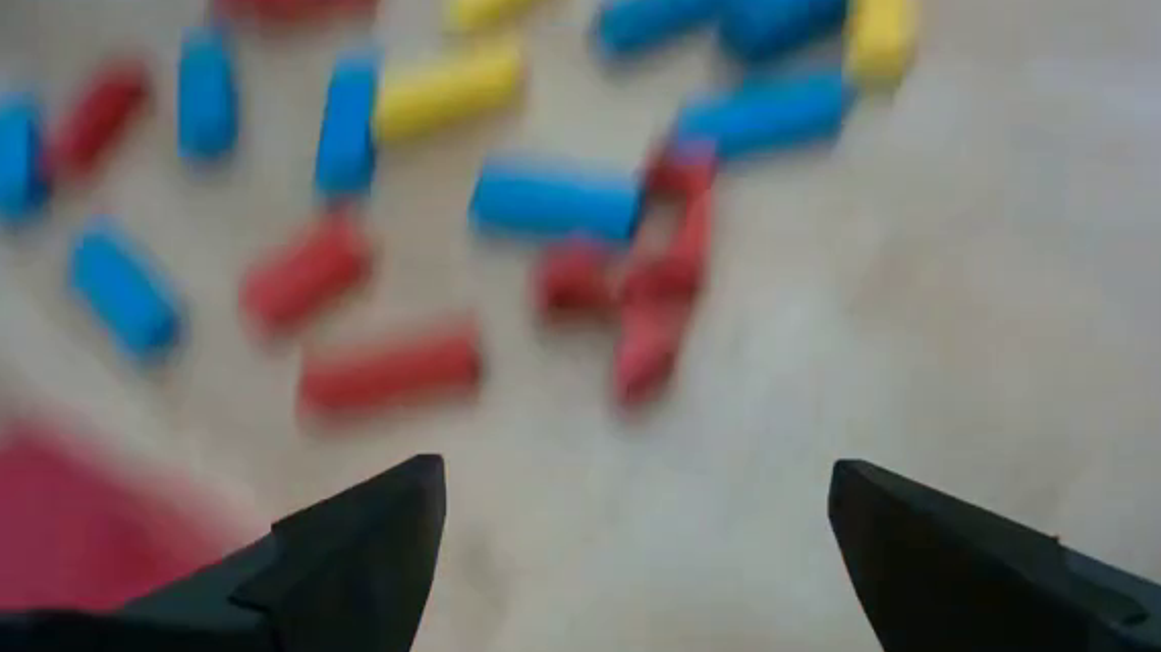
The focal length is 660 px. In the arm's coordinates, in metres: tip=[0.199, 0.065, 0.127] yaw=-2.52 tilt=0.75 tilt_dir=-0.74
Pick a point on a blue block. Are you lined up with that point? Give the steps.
Blue block: pixel (121, 286)
Going straight down, the gripper lands at: (686, 558)
Gap right in the picture ≈ -0.263 m
Gap up in the picture ≈ 0.127 m
Picture right, in the arm's axes = (cos(yaw), sin(yaw)) = (cos(-2.52), sin(-2.52)) = (-0.813, -0.582)
Picture up, in the arm's axes = (-sin(yaw), cos(yaw)) = (0.582, -0.813)
Move = gap right × picture right + gap up × picture up = -0.263 × (-0.813, -0.582) + 0.127 × (0.582, -0.813) = (0.288, 0.050) m
Goal = tip + move = (0.199, 0.065) + (0.288, 0.050) = (0.487, 0.115) m
Distance to move = √(0.288² + 0.050²) = 0.292 m
Lined up (within 0.02 m)? 0.292 ≥ 0.02, so no
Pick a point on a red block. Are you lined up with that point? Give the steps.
Red block: pixel (316, 267)
Going straight down, the gripper lands at: (686, 558)
Gap right in the picture ≈ -0.160 m
Gap up in the picture ≈ 0.128 m
Picture right, in the arm's axes = (cos(yaw), sin(yaw)) = (cos(-2.52), sin(-2.52)) = (-0.813, -0.582)
Picture up, in the arm's axes = (-sin(yaw), cos(yaw)) = (0.582, -0.813)
Move = gap right × picture right + gap up × picture up = -0.160 × (-0.813, -0.582) + 0.128 × (0.582, -0.813) = (0.205, -0.011) m
Goal = tip + move = (0.199, 0.065) + (0.205, -0.011) = (0.404, 0.054) m
Distance to move = √(0.205² + (-0.011)²) = 0.205 m
Lined up (within 0.02 m)? 0.205 ≥ 0.02, so no
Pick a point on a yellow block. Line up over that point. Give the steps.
Yellow block: pixel (447, 92)
Going straight down, the gripper lands at: (686, 558)
Gap right in the picture ≈ -0.107 m
Gap up in the picture ≈ 0.225 m
Picture right, in the arm's axes = (cos(yaw), sin(yaw)) = (cos(-2.52), sin(-2.52)) = (-0.813, -0.582)
Picture up, in the arm's axes = (-sin(yaw), cos(yaw)) = (0.582, -0.813)
Move = gap right × picture right + gap up × picture up = -0.107 × (-0.813, -0.582) + 0.225 × (0.582, -0.813) = (0.218, -0.121) m
Goal = tip + move = (0.199, 0.065) + (0.218, -0.121) = (0.417, -0.056) m
Distance to move = √(0.218² + (-0.121)²) = 0.249 m
Lined up already (within 0.02 m)? 0.249 ≥ 0.02, so no
